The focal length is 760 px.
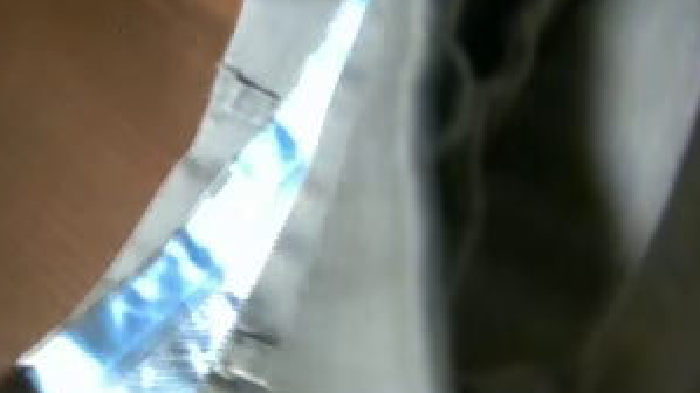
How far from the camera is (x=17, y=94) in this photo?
0.25 m

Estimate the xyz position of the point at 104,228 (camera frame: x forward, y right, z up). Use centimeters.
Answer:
(23.2, -7.7, -1.0)

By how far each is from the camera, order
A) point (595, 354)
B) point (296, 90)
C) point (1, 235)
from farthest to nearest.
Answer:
point (1, 235)
point (296, 90)
point (595, 354)

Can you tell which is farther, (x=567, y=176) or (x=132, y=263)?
(x=132, y=263)

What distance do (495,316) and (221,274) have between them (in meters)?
0.07

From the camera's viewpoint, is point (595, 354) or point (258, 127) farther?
point (258, 127)

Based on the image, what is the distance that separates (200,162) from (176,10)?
0.178 ft

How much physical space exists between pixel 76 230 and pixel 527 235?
135 millimetres

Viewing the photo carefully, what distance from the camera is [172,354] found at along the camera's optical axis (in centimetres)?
18.9

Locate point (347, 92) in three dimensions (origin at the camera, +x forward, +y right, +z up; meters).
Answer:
(0.195, -0.001, 0.027)

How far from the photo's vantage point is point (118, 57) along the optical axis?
24.3cm

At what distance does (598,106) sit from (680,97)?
0.060 feet

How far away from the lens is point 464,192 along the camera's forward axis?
19.4 cm

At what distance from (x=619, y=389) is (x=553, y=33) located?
0.09 metres

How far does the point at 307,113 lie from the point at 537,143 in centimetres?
5.8

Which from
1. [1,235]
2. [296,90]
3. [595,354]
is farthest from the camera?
[1,235]

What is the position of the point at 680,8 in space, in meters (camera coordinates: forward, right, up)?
(0.199, 0.080, 0.047)

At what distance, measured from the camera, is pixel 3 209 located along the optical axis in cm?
24.1

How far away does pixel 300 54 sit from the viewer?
0.22 metres

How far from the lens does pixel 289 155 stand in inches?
7.99

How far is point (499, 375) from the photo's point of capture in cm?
18.6

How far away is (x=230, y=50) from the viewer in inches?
9.10

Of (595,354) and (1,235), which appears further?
(1,235)
